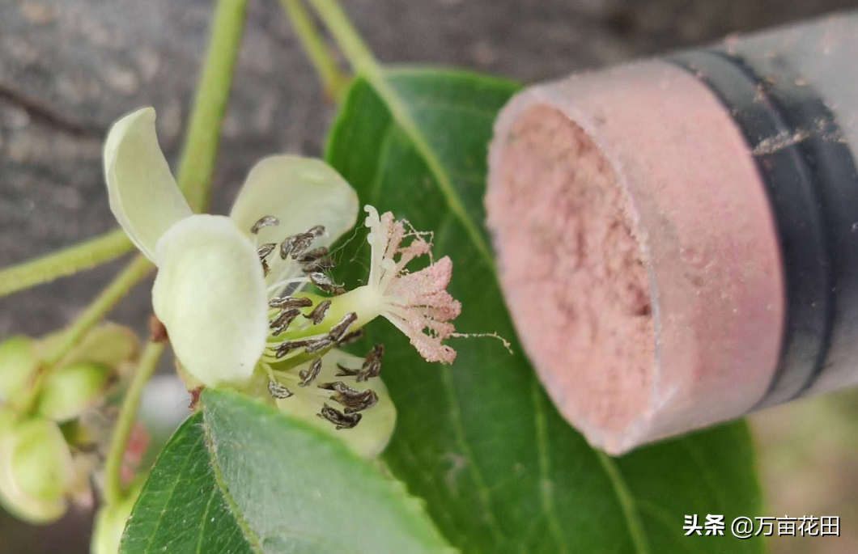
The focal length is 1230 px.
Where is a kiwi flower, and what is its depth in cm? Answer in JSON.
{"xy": [269, 278], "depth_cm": 6.8}
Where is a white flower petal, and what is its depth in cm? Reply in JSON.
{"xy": [212, 299], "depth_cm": 5.8}
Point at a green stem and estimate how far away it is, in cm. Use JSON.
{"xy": [129, 421], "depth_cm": 6.8}
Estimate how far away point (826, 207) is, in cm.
6.5
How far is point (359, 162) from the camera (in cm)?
7.8
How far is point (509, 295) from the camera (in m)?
0.08
